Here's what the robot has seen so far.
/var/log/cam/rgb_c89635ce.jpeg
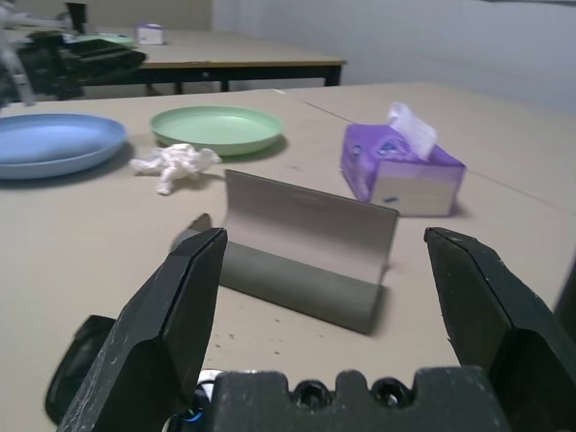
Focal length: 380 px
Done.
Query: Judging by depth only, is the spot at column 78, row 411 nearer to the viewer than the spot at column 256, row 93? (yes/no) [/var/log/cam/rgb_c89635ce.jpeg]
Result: yes
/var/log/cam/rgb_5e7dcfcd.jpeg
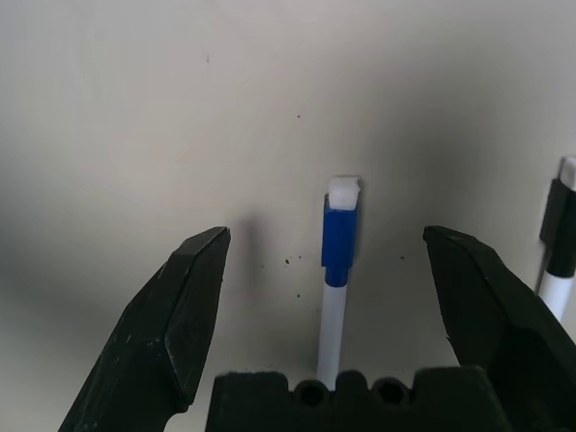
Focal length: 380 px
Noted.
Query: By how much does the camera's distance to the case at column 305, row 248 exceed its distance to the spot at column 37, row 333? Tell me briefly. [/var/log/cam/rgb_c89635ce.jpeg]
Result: It's 10.8 centimetres farther away.
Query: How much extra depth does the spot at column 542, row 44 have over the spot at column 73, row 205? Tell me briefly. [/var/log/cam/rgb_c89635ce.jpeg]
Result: Just about 97.0 centimetres.
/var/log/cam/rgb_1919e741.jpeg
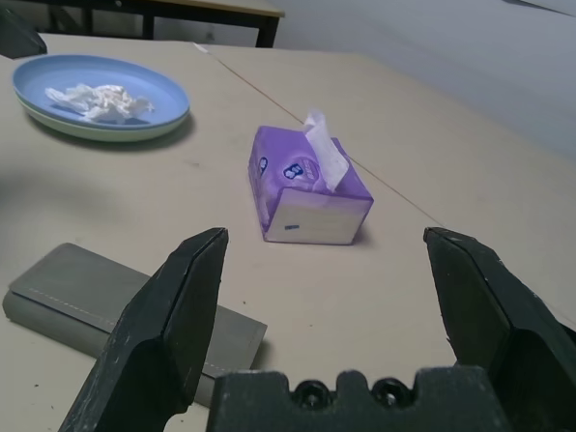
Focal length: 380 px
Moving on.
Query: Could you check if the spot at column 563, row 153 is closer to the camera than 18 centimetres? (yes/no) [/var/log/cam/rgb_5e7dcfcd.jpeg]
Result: yes
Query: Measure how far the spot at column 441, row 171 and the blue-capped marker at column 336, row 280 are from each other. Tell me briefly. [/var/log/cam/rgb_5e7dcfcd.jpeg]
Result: It comes to 5.1 centimetres.
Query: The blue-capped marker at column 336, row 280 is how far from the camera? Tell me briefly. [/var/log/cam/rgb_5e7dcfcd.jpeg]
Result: About 13.6 centimetres.
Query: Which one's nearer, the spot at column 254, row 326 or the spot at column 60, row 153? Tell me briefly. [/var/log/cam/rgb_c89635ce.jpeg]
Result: That would be the spot at column 254, row 326.
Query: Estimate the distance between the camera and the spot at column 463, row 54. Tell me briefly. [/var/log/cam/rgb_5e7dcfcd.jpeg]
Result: Estimated at 10.1 centimetres.
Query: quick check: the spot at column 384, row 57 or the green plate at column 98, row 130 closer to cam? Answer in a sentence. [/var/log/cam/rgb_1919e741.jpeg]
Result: The closer one is the green plate at column 98, row 130.
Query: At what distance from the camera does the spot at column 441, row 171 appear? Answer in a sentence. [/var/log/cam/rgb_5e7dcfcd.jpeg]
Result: The camera is 11.6 centimetres from the spot at column 441, row 171.
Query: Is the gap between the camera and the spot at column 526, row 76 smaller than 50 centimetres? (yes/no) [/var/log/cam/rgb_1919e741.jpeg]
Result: no
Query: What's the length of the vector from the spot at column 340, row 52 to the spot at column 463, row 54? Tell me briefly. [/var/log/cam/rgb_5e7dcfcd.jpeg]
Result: The distance is about 3.3 centimetres.
